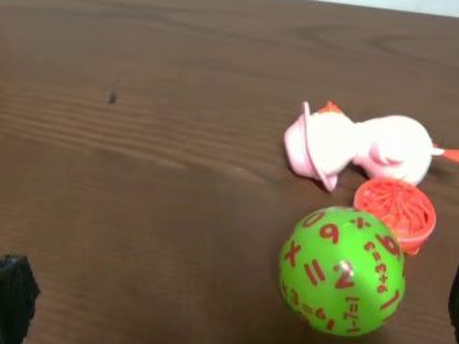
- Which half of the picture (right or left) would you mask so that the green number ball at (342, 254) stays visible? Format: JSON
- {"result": "left"}
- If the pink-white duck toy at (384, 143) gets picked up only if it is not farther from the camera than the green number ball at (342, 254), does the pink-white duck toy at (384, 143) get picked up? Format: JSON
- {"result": "no"}
